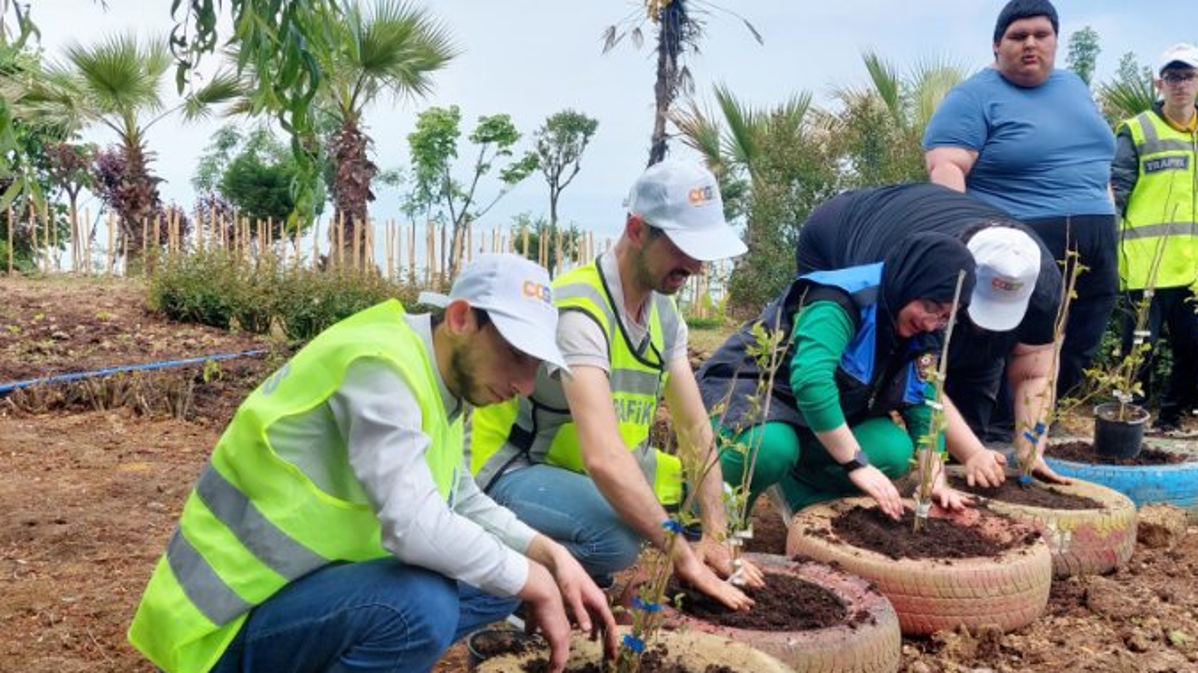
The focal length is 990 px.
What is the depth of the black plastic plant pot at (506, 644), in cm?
240.8
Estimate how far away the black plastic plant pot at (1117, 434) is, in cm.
449.2
